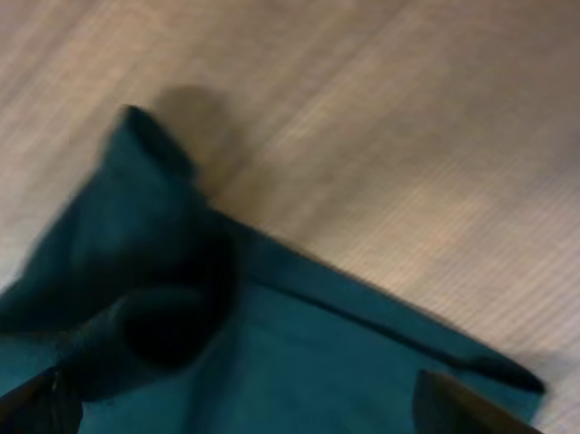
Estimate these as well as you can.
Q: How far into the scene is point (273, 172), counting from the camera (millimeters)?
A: 203 millimeters
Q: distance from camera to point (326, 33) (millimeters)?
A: 198 millimeters
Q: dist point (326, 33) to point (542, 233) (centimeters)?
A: 11.7 centimeters
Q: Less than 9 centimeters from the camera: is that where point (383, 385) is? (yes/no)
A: no
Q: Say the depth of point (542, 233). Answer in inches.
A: 7.1 inches
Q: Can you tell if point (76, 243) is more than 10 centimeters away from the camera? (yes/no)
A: yes
